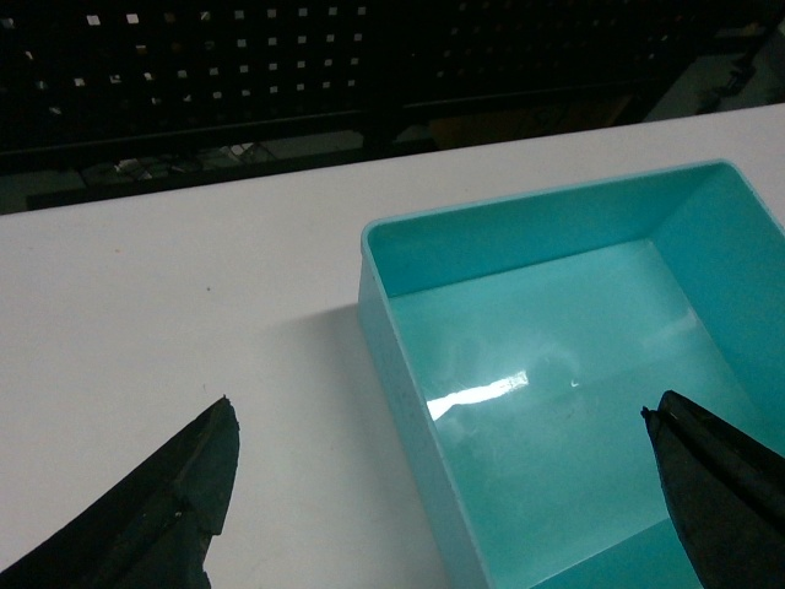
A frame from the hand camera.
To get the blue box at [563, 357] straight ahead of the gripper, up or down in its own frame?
down
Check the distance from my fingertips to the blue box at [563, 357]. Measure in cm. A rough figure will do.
32 cm
